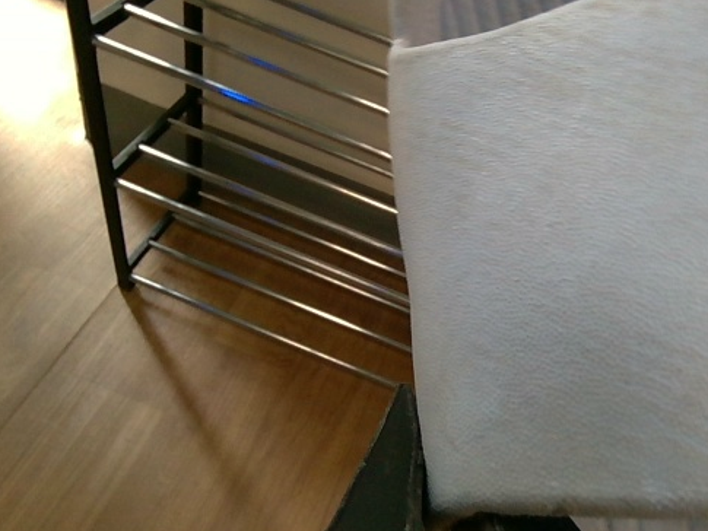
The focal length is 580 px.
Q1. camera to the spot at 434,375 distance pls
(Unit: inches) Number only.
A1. 2.9

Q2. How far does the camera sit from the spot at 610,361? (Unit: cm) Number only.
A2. 6.2

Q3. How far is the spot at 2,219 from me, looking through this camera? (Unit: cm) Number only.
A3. 75.4

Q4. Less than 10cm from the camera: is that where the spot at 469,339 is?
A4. Yes

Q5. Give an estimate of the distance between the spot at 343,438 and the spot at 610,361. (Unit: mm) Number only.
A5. 620

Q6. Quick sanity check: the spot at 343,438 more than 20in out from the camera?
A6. Yes

